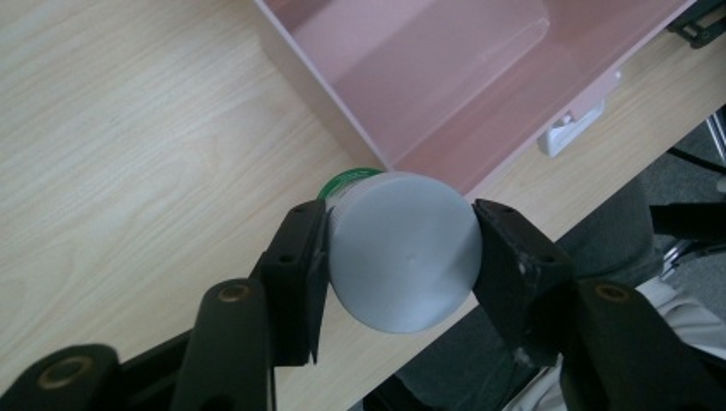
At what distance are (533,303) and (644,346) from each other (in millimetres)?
20

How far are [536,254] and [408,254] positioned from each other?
29 mm

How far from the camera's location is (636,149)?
356 millimetres

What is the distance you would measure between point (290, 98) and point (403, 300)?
0.733 feet

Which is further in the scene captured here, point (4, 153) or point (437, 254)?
point (4, 153)

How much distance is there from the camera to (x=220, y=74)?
264mm

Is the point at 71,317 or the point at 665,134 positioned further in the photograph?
the point at 665,134

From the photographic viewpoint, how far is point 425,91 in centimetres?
29.7

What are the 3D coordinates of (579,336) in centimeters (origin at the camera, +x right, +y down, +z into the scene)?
(3.9, 2.3, 6.6)

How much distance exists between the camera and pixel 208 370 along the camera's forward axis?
0.05 m

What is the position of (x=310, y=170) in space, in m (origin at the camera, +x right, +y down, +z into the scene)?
(-0.041, -0.028, 0.290)

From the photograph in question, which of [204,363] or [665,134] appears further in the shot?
[665,134]

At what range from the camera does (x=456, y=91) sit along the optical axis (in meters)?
0.30

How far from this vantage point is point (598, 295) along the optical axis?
6.6 cm

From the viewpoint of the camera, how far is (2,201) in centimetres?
24.7

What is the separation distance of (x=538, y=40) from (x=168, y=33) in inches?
11.29

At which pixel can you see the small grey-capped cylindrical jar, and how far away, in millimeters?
(403, 252), 89 millimeters

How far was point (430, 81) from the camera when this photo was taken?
0.972 ft
